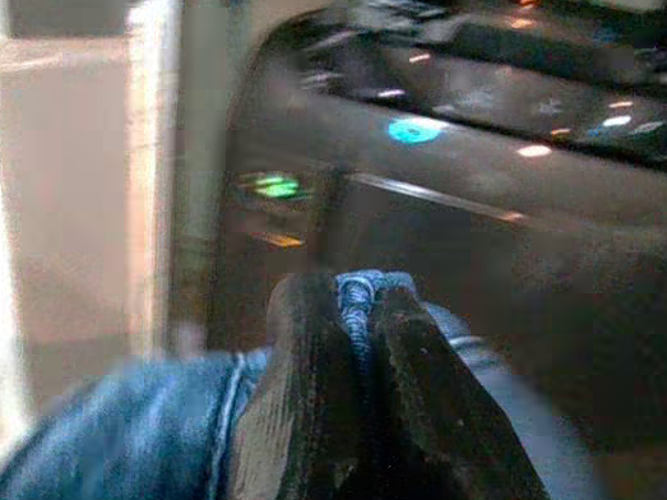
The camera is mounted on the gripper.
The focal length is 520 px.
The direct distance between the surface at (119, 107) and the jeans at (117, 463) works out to 0.313 meters.
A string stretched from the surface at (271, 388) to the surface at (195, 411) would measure 0.028 meters.
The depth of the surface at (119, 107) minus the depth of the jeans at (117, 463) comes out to 0.262 meters.
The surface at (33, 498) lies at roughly 0.079 meters from the camera.
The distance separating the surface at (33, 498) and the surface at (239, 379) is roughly 0.038 meters.
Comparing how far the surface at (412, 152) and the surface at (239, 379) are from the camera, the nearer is the surface at (239, 379).
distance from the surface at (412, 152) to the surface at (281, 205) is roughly 0.097 meters
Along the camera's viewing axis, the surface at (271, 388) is 0.069 meters out.
